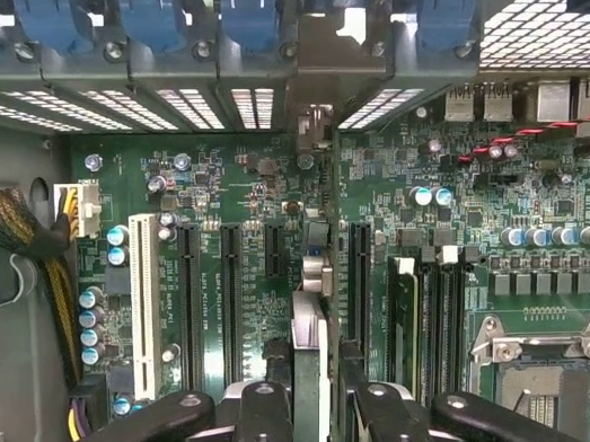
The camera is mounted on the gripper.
Q: What's the 3D distance the point at <138, 306> to the point at <562, 159>? Reply in plain English.
A: About 0.215 meters, straight-line.
Q: I need the actual distance from the point at <405, 33> to the point at <419, 369>, not the on-screen one. Reply in plain English.
A: That's roughly 0.171 meters.
Q: Which is nearer to us in this shot, the point at <405, 33> or the point at <138, 150>? Reply in plain English.
A: The point at <405, 33>, it seems.
Q: Distance of the point at <148, 194> from the lens? Reply in plain English.
A: About 0.209 meters.
Q: Camera distance of the point at <534, 326>? Reply in plain English.
A: Its depth is about 0.225 meters.
Q: Please report the distance between the lens and the point at <562, 159>. Reply in plain English.
A: 0.220 meters, roughly.
Q: please estimate depth for the point at <138, 306>
Reply in plain English.
A: I'd estimate 0.200 meters.
